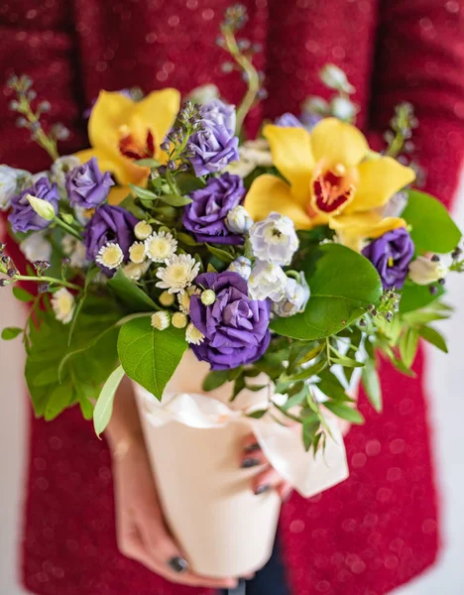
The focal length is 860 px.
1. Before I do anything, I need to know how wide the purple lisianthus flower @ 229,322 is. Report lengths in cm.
approx. 5.5 cm
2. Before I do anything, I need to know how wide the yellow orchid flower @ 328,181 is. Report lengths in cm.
approx. 9.1 cm
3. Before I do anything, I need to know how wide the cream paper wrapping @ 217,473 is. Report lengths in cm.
approx. 15.2 cm
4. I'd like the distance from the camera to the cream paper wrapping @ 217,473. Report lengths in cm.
approx. 68.2 cm
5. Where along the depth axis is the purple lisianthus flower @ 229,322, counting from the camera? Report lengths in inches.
approx. 19.7 in
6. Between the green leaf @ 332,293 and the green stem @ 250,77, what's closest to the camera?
the green leaf
